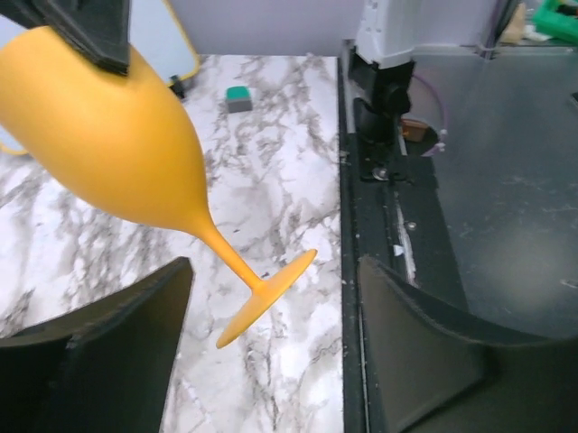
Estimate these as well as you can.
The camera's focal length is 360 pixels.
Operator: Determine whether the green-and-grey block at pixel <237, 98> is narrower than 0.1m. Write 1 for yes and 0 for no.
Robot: 1
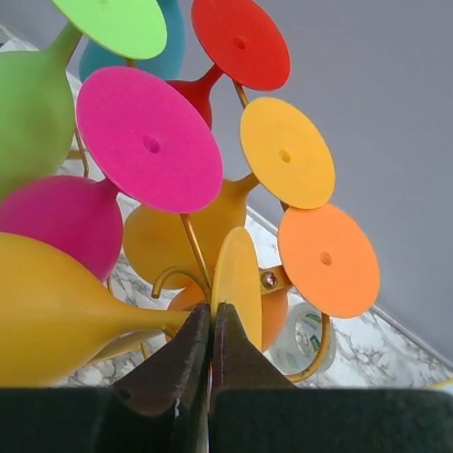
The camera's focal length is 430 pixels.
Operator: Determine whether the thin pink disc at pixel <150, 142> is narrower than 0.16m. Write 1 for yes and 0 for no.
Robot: 1
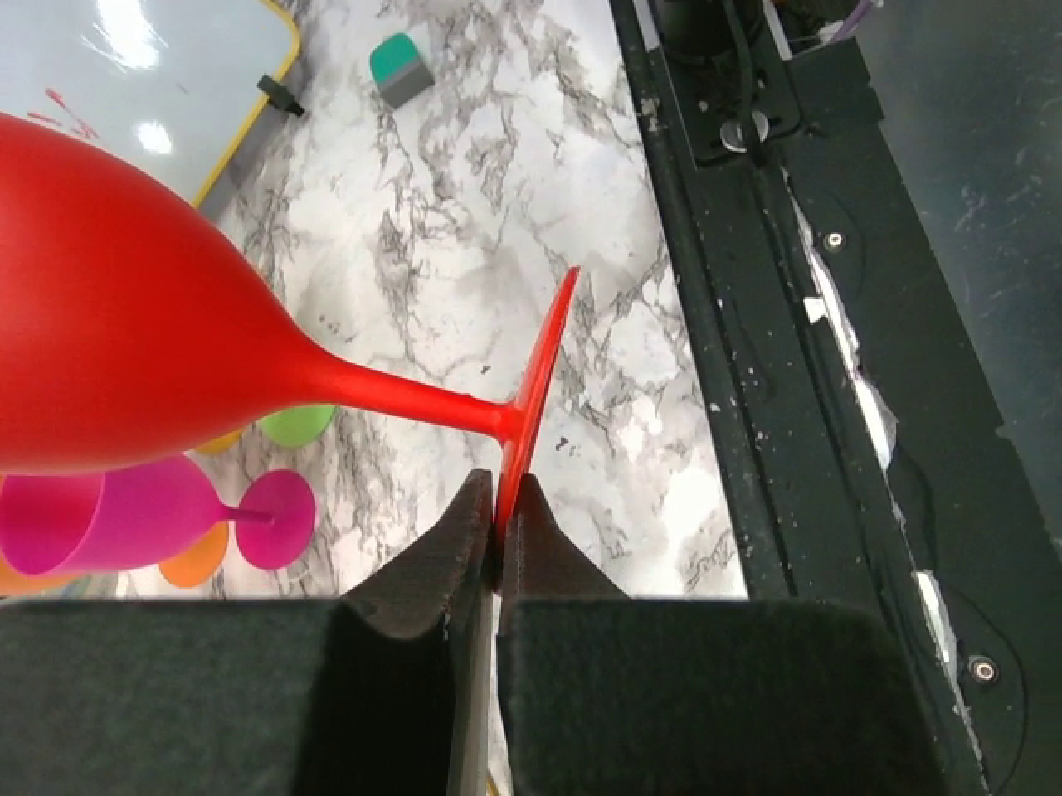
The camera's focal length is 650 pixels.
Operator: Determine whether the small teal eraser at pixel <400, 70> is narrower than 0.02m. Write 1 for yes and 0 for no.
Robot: 0
